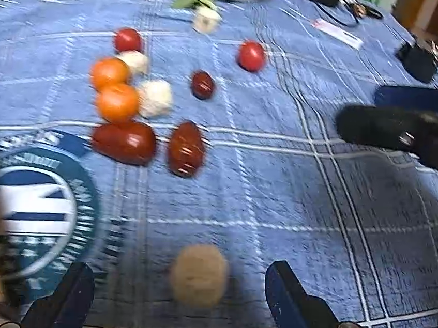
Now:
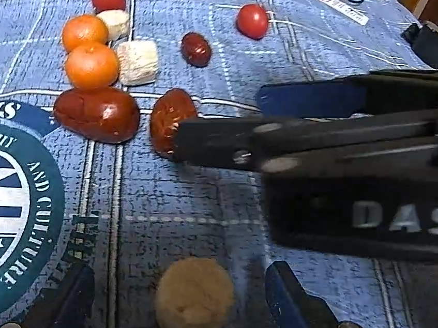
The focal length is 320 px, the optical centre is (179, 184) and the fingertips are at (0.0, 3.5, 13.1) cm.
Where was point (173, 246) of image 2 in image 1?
[184, 241]
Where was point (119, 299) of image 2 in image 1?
[143, 279]
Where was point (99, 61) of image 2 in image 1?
[125, 99]
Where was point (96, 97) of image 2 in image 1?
[124, 129]
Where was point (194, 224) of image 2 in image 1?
[200, 224]
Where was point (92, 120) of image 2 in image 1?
[121, 146]
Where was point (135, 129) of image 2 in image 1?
[153, 153]
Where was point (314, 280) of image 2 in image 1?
[296, 267]
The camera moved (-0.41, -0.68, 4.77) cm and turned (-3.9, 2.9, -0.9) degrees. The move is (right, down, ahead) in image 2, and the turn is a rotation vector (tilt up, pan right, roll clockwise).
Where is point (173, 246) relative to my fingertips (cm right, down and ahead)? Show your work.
Same point in image 1: (184, 241)
Lens distortion: small
Without the rotation = (184, 241) rotated by (3.9, -2.9, 0.9) degrees = (167, 219)
Parallax in y = 219 - 246 = -27 px
Pixels from centre = 219 - 184 = 35 px
Depth = (focal length × move down - pixels from centre × move ahead) / parallax = (320 × (-0.68) - 35 × 4.77) / (-27) = (-217.6 - 166.95) / (-27) = -384.55 / (-27) = 14.2 cm
Right of the camera = (x - centre x) × depth / focal length = (173 - 179) × 14.2 / 320 = -0.3 cm
Down from the camera = (y - centre y) × depth / focal length = (246 - 184) × 14.2 / 320 = 2.8 cm
Offset = (right, down, depth) - fingertips = (-0.3, 2.8, 14.2) - (0.0, 3.5, 13.1) = (-0.3, -0.7, 1.1) cm
Between the fingers? maybe
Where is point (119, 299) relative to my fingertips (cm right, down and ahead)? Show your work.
Same point in image 1: (143, 279)
Lens distortion: small
Without the rotation = (143, 279) rotated by (3.9, -2.9, 0.9) degrees = (126, 256)
Parallax in y = 256 - 299 = -43 px
Pixels from centre = 256 - 184 = 72 px
Depth = (focal length × move down - pixels from centre × move ahead) / parallax = (320 × (-0.68) - 72 × 4.77) / (-43) = (-217.6 - 343.44) / (-43) = -561.04 / (-43) = 13.0 cm
Right of the camera ≈ -2.6 cm
Down from the camera ≈ 5.0 cm
Offset = (right, down, depth) - fingertips = (-2.6, 5.0, 13.0) - (0.0, 3.5, 13.1) = (-2.6, 1.5, -0.1) cm
Between the fingers? maybe
